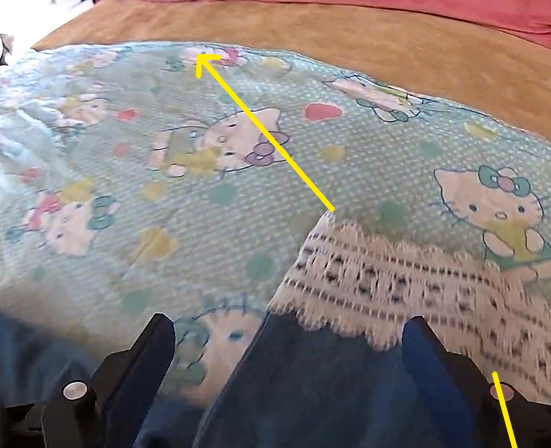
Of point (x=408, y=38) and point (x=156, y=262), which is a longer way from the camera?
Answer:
point (x=408, y=38)
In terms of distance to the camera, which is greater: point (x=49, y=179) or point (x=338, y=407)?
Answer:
point (x=49, y=179)
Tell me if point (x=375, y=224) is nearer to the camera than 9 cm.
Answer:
no
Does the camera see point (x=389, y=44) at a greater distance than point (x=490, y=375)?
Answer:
yes
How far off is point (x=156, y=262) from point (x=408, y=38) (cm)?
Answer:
approximately 41.5 cm
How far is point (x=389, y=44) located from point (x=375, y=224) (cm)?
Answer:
approximately 28.9 cm
